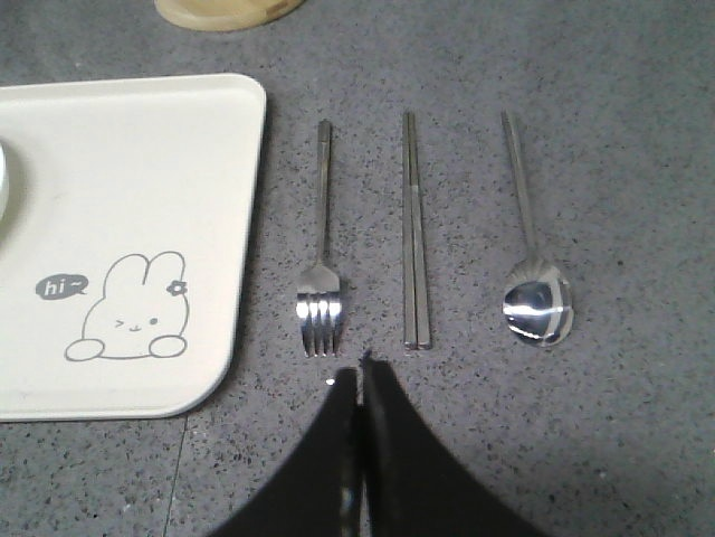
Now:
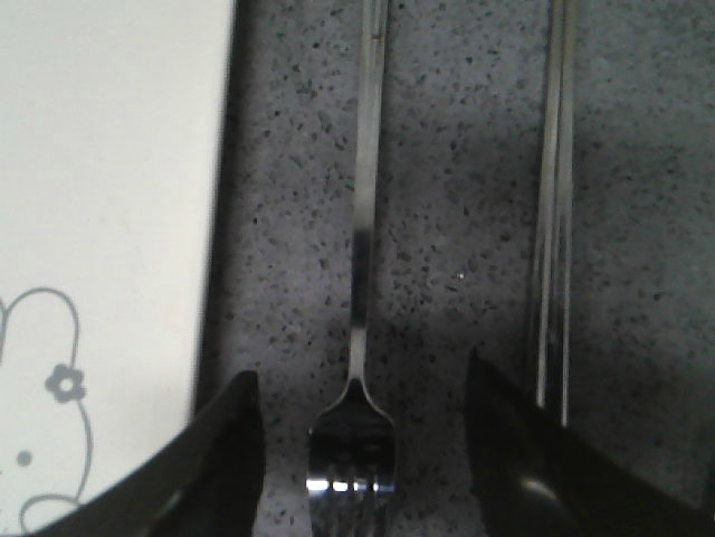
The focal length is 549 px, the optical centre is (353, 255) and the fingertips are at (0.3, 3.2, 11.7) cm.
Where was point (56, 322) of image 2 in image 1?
[173, 264]
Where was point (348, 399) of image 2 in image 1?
[315, 267]
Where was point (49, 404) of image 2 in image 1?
[168, 297]
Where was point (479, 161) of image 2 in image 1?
[376, 186]
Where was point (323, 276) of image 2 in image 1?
[304, 236]
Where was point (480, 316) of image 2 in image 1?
[382, 243]
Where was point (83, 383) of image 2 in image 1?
[185, 286]
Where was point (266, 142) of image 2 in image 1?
[276, 189]
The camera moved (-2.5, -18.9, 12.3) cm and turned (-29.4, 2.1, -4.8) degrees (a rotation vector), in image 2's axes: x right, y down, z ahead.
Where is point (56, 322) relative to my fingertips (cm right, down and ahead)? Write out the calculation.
Match in image 1: (173, 264)
Lens distortion: small
Corrected for the turn = (173, 264) rotated by (29.4, -2.1, 4.8) degrees = (135, -65)
Disparity in y = -65 - 322 = -387 px
Pixels from centre = -65 - 255 = -320 px
Depth = (focal length × move down - pixels from centre × move ahead) / disparity = (549 × (-18.9) - (-320) × 12.3) / (-387) = (-10376.1 - (-3936)) / (-387) = -6440.1 / (-387) = 16.6 cm
Right of the camera = (x - centre x) × depth / focal length = (56 - 353) × 16.6 / 549 = -9.0 cm
Down from the camera = (y - centre y) × depth / focal length = (322 - 255) × 16.6 / 549 = 2.0 cm
From the fingertips = (right, down, depth) - fingertips = (-9.0, 2.0, 16.6) - (0.3, 3.2, 11.7) = (-9.3, -1.2, 4.9) cm
Is that point where the fingertips would close? no
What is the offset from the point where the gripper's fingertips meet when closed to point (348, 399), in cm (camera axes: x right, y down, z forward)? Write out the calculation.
Match in image 1: (315, 267)
Lens distortion: small
Corrected for the turn = (315, 267) rotated by (29.4, -2.1, 4.8) degrees = (300, -44)
Disparity in y = -44 - 399 = -443 px
Pixels from centre = -44 - 255 = -299 px
Depth = (focal length × move down - pixels from centre × move ahead) / disparity = (549 × (-18.9) - (-299) × 12.3) / (-443) = (-10376.1 - (-3677.7)) / (-443) = -6698.4 / (-443) = 15.1 cm
Right of the camera = (x - centre x) × depth / focal length = (348 - 353) × 15.1 / 549 = -0.1 cm
Down from the camera = (y - centre y) × depth / focal length = (399 - 255) × 15.1 / 549 = 4.0 cm
From the fingertips = (right, down, depth) - fingertips = (-0.1, 4.0, 15.1) - (0.3, 3.2, 11.7) = (-0.4, 0.8, 3.4) cm
Is that point where the fingertips would close? no
